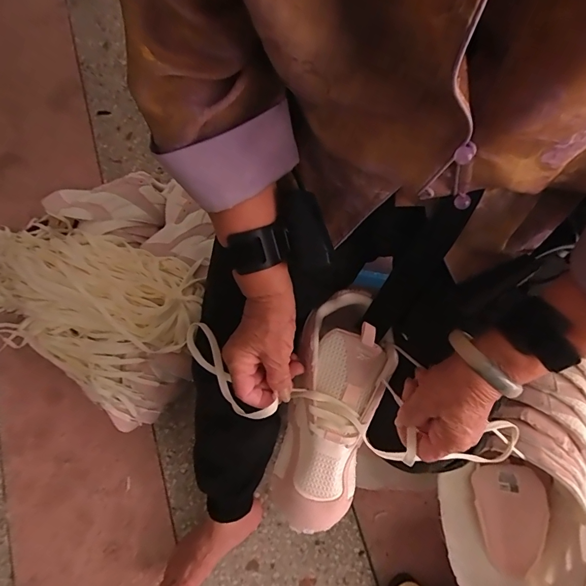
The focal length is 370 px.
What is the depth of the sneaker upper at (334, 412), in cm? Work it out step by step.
Opposite edges: (360, 290), (307, 534)
Physical size ≈ 26.6 cm
Size in pixels = √((360 - 307)² + (534 - 290)²) = 250 px
Distance = focal length · physical size / size in pixels = 370 · 26.6 / 250 = 39.4 cm
